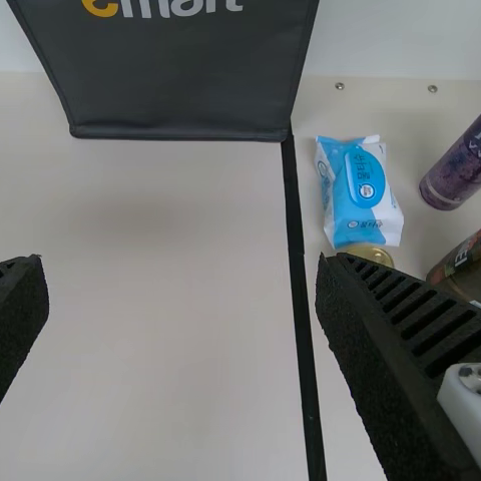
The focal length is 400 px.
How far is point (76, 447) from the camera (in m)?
0.383
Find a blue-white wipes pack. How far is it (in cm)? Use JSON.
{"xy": [364, 214], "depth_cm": 44.5}
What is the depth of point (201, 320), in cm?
43.8
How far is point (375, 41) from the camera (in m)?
0.547
